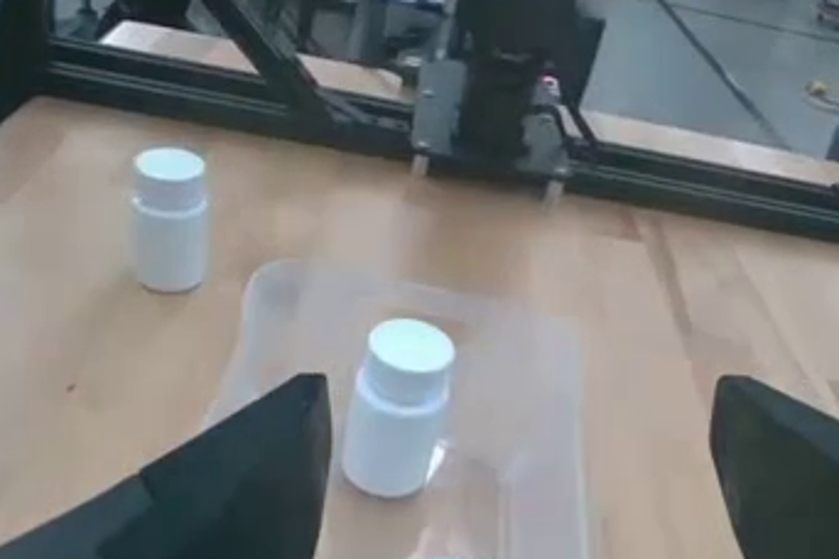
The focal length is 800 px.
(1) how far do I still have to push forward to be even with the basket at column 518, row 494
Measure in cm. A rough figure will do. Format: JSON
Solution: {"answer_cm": 21}
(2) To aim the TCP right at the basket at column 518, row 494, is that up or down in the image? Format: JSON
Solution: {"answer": "down"}
